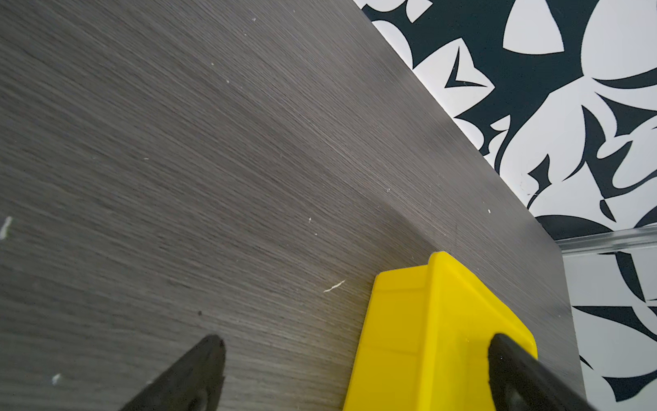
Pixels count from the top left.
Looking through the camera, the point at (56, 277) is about 142 millimetres away.
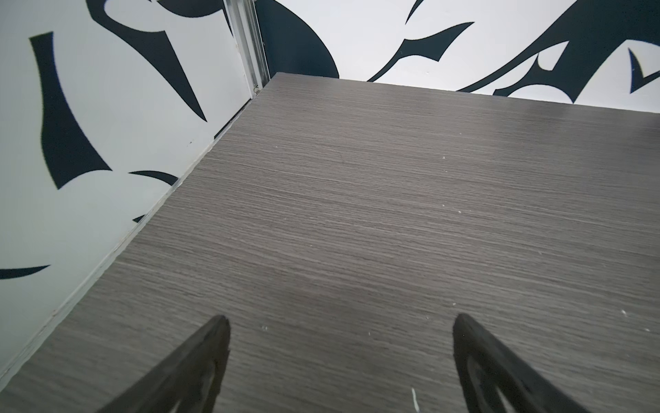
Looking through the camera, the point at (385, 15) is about 357 millimetres away.
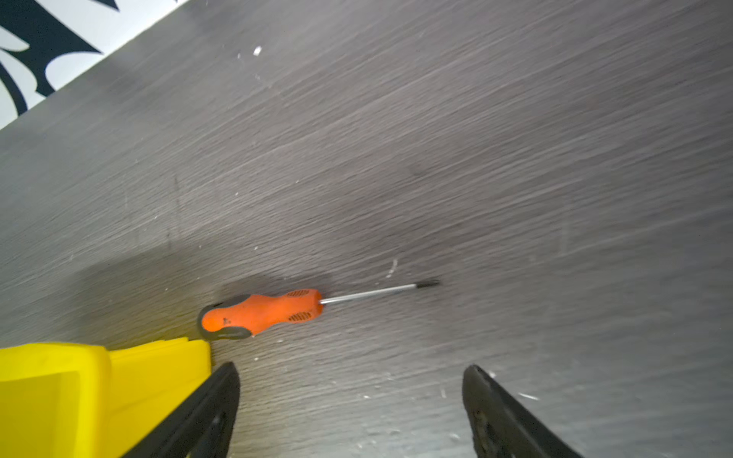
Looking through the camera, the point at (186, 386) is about 167 millimetres away.
